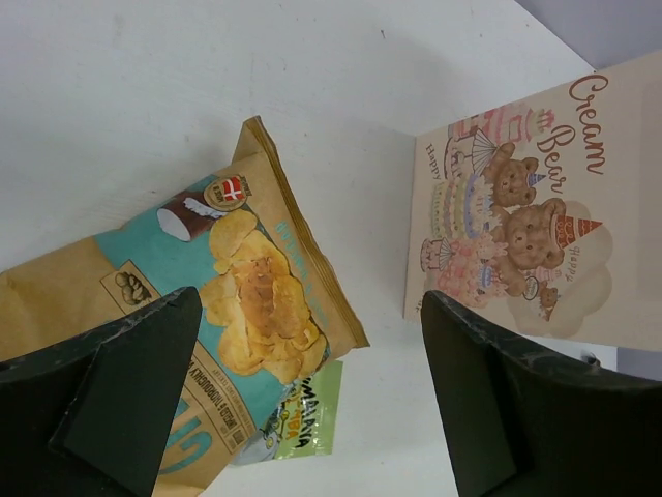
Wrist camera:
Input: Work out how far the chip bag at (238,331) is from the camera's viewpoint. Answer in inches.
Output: 9.9in
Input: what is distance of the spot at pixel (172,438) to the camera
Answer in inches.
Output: 9.0in
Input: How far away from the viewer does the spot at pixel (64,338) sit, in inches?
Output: 9.4in
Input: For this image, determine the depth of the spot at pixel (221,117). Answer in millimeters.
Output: 345mm
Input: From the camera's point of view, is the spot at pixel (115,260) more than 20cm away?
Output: yes
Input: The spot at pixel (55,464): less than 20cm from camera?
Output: yes
